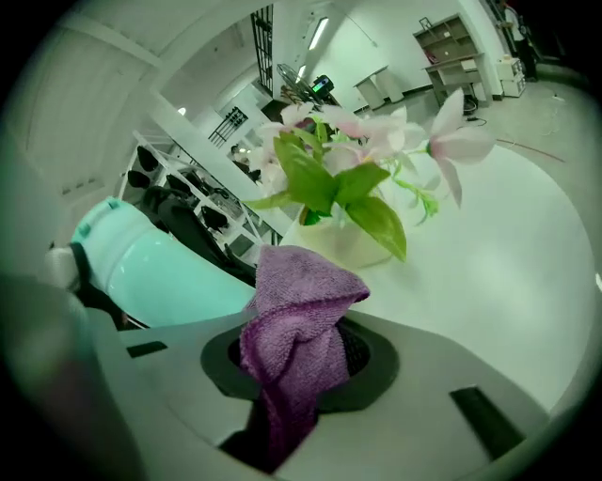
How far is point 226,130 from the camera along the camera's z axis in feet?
17.74

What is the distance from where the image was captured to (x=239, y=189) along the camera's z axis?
5.256 feet

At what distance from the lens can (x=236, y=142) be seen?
576.2cm

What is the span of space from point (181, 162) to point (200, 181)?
0.42m

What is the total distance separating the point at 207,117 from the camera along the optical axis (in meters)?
4.79

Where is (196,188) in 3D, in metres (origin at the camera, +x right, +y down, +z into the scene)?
(-0.945, -0.413, 1.054)

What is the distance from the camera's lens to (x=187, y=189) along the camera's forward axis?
100.7cm

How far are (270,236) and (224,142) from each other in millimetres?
6717

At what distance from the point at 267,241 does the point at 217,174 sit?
1.04m

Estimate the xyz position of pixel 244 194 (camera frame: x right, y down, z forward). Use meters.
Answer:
(-0.725, -0.493, 1.643)

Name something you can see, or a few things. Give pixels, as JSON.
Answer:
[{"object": "purple cloth", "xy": [296, 318]}]

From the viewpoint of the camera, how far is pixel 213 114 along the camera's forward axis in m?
4.84

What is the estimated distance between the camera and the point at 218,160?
1.41 m

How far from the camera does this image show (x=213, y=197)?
1225mm

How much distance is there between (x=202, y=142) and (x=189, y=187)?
2.381 feet
